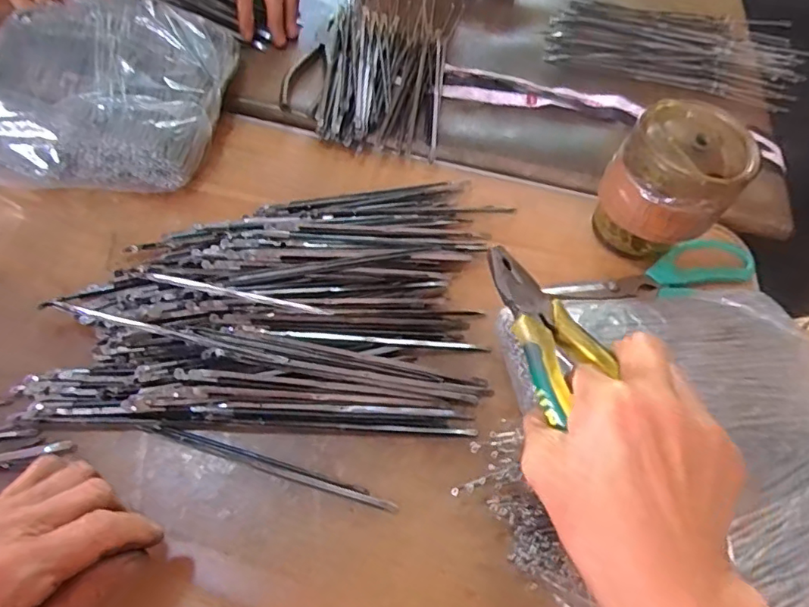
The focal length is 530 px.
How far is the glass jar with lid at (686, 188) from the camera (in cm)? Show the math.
Endpoints: (725, 112), (613, 251)
Physical span ~ 14.1 cm
Span in pixels = sqrt((725 - 613)**2 + (251 - 112)**2) = 179 px
Depth = focal length * physical span / span in pixels = 530 * 14.1 / 179 = 41.7 cm
